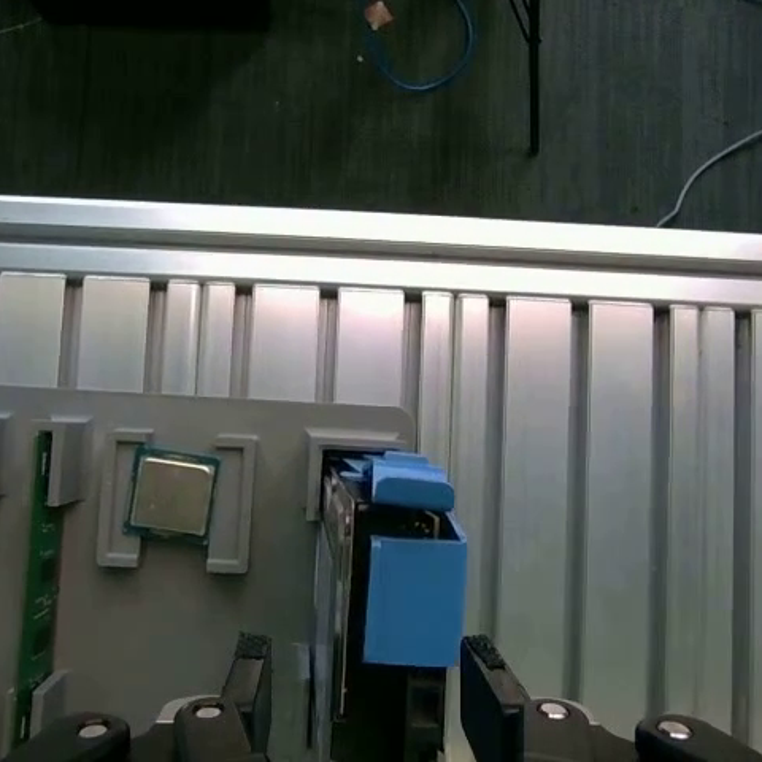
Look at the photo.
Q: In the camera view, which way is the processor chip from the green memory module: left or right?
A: right
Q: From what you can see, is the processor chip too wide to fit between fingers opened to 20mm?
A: yes
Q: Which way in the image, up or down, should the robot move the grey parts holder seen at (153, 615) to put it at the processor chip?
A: up
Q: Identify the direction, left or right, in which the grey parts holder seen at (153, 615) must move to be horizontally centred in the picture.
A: right
